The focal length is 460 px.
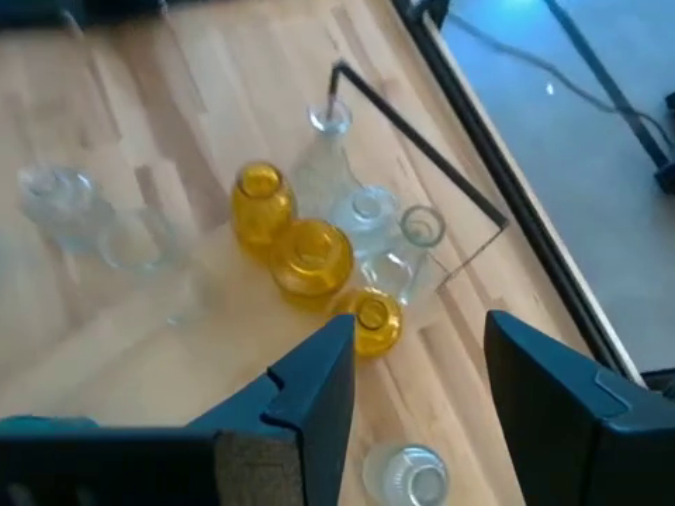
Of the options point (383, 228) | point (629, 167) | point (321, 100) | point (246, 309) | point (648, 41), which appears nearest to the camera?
point (383, 228)

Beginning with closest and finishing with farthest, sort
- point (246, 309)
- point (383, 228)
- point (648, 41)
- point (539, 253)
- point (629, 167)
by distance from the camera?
point (383, 228), point (246, 309), point (539, 253), point (629, 167), point (648, 41)

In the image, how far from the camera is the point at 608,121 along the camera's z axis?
1.756m

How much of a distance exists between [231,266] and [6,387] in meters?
0.208

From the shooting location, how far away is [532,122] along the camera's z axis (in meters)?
1.712

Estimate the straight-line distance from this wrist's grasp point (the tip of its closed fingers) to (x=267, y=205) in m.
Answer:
0.290

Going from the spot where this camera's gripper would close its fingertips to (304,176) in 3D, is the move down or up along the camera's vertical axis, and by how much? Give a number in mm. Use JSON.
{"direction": "up", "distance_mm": 90}

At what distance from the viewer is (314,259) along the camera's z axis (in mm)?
374

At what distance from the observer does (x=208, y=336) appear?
0.438 meters

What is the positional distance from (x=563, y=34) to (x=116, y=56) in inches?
77.43

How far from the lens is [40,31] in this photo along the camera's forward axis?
23.22 inches

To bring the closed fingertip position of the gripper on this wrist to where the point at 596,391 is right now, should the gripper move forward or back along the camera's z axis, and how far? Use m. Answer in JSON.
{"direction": "back", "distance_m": 0.044}

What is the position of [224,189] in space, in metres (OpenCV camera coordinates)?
(-0.129, -0.074, 0.540)

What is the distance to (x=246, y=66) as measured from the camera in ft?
1.979

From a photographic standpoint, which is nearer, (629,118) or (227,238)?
(227,238)

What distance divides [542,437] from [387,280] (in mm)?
369

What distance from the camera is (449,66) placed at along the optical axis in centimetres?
62.4

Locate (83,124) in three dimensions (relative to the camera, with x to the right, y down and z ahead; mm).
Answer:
(-291, -148, 551)

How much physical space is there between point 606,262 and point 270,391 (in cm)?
174.4

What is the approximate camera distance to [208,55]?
1.978 ft

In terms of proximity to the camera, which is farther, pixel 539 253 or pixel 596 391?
pixel 539 253

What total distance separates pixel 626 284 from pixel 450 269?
130.6cm

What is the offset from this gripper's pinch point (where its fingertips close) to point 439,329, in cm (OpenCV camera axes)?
(9.5, 6.8, 39.9)

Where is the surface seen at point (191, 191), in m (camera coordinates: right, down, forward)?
(-0.164, -0.069, 0.534)

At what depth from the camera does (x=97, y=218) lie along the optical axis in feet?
1.548

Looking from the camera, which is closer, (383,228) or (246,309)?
(383,228)

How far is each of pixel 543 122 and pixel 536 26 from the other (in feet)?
1.719
